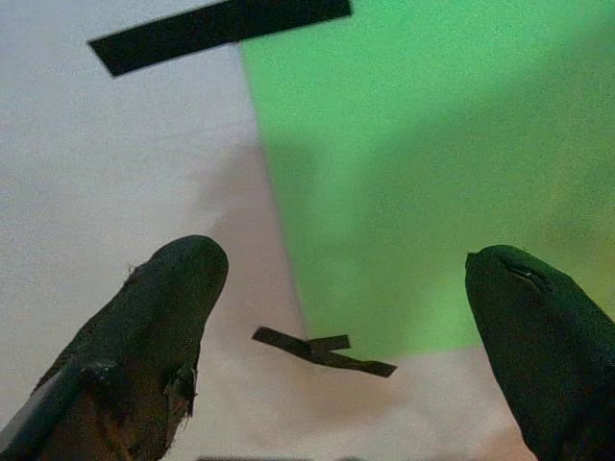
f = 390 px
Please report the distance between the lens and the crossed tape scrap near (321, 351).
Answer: 308 mm.
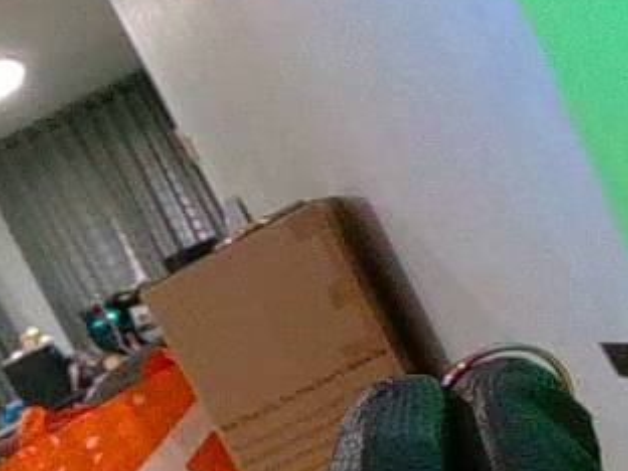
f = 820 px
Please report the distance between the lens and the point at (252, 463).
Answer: 709 mm.
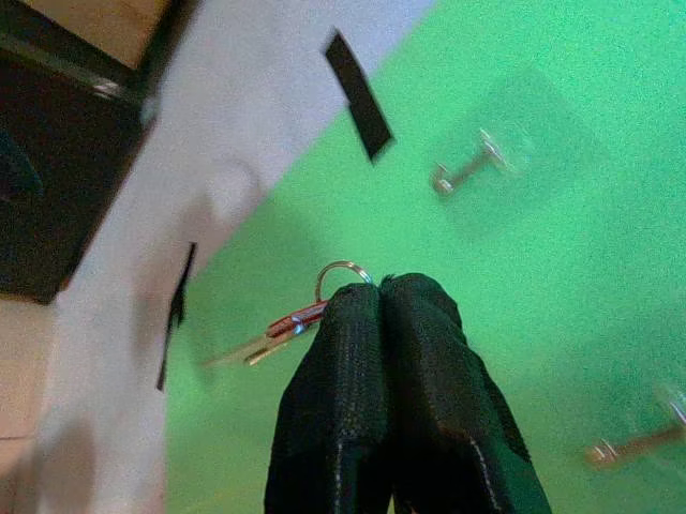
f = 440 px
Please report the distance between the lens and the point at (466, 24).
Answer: 187 mm.
